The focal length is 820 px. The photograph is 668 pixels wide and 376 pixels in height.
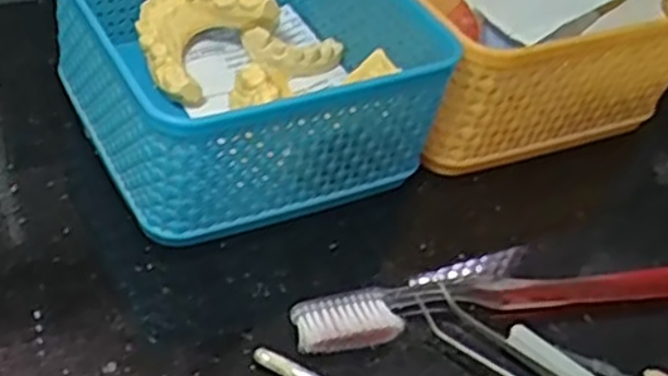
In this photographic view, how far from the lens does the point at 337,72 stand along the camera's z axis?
1.313 ft

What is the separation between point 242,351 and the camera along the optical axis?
11.27 inches

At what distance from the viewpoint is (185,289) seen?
0.986 ft

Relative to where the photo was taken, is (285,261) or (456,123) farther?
(456,123)

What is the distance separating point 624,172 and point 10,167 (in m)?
0.385

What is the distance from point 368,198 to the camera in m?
0.359

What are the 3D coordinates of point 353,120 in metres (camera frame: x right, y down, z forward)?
(0.006, -0.024, 0.317)

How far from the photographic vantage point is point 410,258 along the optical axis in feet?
1.123

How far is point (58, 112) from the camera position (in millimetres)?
358

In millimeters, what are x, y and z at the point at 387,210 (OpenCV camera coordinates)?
(21, 10, 359)

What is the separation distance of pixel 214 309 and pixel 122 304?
0.034 m

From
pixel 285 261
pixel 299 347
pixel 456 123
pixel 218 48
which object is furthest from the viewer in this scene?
pixel 218 48

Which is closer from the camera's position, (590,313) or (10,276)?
(10,276)

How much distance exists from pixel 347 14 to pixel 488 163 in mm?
92

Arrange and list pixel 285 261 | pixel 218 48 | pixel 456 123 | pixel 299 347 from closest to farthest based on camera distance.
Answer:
pixel 299 347
pixel 285 261
pixel 456 123
pixel 218 48

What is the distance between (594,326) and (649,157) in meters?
0.243

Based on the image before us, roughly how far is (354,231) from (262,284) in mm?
52

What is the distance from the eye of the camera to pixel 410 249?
1.138ft

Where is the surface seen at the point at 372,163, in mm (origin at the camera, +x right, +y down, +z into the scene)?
(14, -9, 342)

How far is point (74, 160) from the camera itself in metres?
0.337

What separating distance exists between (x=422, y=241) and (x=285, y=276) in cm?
6.5

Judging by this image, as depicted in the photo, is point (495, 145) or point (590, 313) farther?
point (495, 145)

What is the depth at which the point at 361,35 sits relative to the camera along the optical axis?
1.277ft
